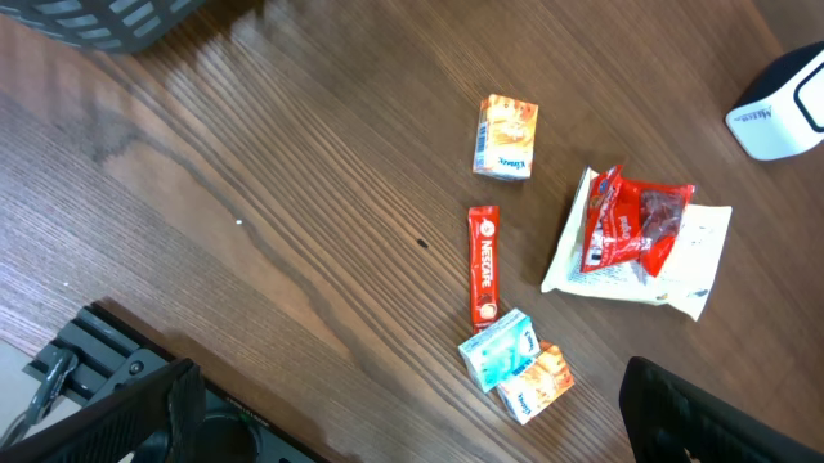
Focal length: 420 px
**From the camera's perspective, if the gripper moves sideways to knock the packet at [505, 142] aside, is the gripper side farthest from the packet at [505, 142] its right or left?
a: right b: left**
b

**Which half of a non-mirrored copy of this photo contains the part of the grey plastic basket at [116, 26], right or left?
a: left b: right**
a

